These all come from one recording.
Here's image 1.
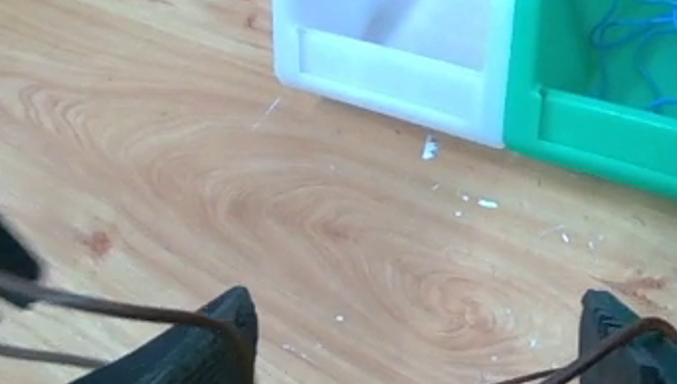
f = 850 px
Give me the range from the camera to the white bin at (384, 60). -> 36.2 cm.
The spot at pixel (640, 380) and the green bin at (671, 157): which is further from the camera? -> The green bin at (671, 157).
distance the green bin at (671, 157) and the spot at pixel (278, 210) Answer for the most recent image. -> 18.5 cm.
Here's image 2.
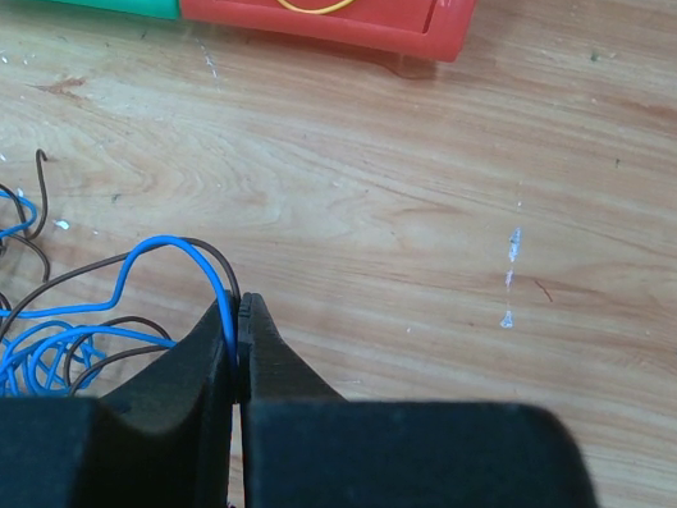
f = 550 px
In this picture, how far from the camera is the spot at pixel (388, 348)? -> 22.1 cm.
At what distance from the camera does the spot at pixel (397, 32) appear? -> 22.6 cm.
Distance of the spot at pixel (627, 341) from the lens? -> 22.9 cm.
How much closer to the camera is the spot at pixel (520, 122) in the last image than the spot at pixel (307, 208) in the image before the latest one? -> 14.2 cm.
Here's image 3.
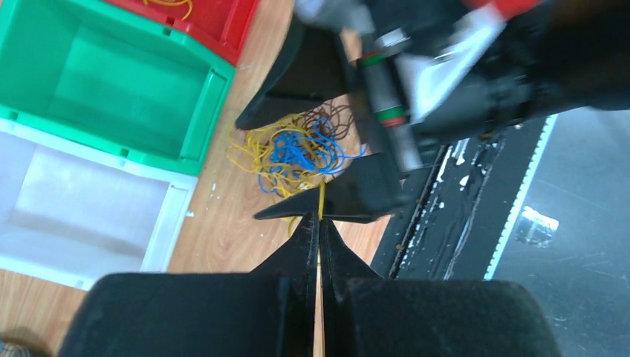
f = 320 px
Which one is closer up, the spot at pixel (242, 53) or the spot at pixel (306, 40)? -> The spot at pixel (306, 40).
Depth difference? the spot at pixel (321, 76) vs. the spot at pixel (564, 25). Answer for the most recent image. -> 6.8 cm.
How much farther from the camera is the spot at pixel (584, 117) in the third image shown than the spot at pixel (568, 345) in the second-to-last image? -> 21.5 cm.
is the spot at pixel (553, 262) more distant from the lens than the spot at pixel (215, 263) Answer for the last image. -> Yes.
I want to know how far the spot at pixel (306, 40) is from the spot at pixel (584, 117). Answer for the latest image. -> 47.3 cm.
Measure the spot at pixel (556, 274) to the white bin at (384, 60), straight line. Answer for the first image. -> 11.5 cm.
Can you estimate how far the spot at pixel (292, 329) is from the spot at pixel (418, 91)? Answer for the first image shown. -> 11.4 cm.
